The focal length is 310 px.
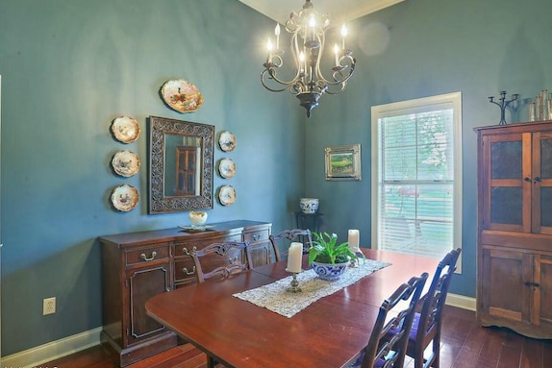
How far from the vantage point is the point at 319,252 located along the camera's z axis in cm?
186

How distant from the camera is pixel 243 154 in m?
3.75

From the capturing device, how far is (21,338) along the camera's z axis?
2216mm

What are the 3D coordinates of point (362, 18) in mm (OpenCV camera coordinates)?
(1122, -2152, 3950)

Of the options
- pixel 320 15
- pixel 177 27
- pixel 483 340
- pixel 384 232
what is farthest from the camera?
pixel 384 232

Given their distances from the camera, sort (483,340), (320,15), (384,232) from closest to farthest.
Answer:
1. (320,15)
2. (483,340)
3. (384,232)

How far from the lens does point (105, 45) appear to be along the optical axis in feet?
8.57

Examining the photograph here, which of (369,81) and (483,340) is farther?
(369,81)

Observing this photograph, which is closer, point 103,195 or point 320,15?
point 320,15

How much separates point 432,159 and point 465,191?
0.49 metres

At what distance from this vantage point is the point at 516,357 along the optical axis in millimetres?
2281

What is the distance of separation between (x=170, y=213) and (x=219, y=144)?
0.95 m

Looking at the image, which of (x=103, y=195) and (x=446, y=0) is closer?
(x=103, y=195)

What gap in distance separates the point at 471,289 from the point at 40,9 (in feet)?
15.0

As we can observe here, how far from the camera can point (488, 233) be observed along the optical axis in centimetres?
272

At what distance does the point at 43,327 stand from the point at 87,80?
1.93m

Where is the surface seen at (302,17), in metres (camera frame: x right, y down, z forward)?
(0.18, -1.15, 2.11)

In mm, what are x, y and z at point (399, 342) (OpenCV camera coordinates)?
(554, 711, 1351)

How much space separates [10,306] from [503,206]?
3964 mm

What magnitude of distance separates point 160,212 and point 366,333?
7.43 ft

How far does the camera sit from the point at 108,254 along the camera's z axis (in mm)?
2477

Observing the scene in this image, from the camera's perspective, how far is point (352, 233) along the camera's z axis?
2.25m

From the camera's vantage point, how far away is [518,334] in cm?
260
